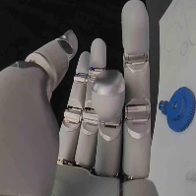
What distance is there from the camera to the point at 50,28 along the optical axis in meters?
0.610

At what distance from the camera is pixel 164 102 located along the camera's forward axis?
260 mm

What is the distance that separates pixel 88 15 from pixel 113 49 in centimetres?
20.1

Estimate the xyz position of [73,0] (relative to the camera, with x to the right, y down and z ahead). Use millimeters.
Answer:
(-113, -443, 675)

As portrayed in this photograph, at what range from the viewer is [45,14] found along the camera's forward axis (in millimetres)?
625

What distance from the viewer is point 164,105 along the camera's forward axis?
25.8 cm

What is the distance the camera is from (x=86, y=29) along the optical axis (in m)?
0.641

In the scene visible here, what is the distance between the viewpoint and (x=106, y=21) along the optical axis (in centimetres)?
67.4

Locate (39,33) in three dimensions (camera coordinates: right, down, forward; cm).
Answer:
(-28.0, -26.1, 59.2)

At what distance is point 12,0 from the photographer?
61.7 cm

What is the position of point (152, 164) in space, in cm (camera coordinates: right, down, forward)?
(12.2, 11.2, 27.6)

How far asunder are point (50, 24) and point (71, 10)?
134 millimetres

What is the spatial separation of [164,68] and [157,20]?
14.6cm

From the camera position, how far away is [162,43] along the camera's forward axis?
35.3 cm

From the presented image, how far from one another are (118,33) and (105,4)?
170 mm

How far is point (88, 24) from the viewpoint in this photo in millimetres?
649

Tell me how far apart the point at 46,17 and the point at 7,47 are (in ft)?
0.824
